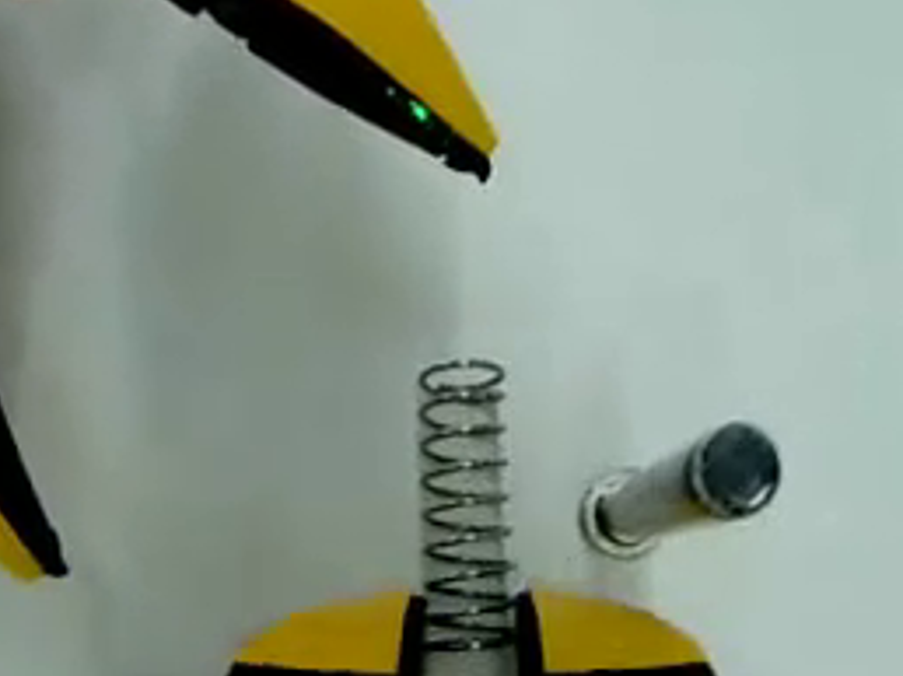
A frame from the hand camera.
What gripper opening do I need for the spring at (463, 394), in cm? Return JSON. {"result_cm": 1.5}
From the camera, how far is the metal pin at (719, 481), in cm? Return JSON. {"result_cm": 7.6}
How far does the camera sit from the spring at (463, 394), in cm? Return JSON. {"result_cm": 13.7}
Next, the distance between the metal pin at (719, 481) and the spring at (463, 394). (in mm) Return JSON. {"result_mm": 68}
